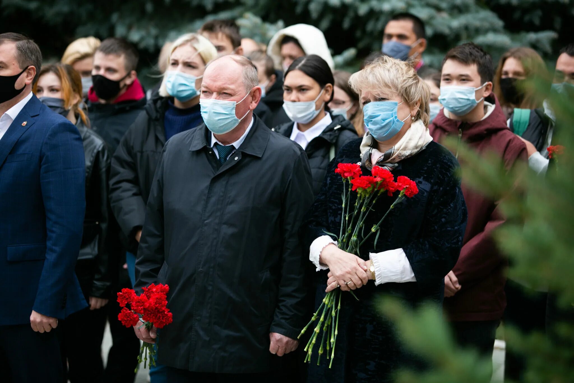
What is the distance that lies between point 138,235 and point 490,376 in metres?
6.81

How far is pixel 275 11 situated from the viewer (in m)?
18.2

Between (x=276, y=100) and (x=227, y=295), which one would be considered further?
(x=276, y=100)

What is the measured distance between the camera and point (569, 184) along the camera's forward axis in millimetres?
2348

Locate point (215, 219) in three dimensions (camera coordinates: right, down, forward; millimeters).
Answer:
(-396, 156, 6781)

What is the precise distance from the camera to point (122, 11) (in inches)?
733

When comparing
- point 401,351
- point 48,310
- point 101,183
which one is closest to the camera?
point 401,351

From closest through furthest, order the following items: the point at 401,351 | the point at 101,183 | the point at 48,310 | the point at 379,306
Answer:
the point at 379,306 < the point at 401,351 < the point at 48,310 < the point at 101,183

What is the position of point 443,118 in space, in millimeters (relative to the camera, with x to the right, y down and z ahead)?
(1178, -549, 9164)

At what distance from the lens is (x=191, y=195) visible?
22.9 feet

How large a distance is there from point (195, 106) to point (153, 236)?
8.02 ft

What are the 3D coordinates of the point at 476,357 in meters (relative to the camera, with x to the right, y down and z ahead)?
(0.35, 0.31, 2.26)

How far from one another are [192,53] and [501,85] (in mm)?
3235

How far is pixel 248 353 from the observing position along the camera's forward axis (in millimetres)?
6711

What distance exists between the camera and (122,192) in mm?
9078

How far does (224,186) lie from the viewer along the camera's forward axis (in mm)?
6887

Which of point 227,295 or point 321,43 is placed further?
point 321,43

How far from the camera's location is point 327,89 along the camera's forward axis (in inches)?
370

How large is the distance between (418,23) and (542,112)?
3.61 metres

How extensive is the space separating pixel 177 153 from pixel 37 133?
0.92m

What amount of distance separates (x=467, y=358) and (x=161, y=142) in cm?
720

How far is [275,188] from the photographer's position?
696 centimetres
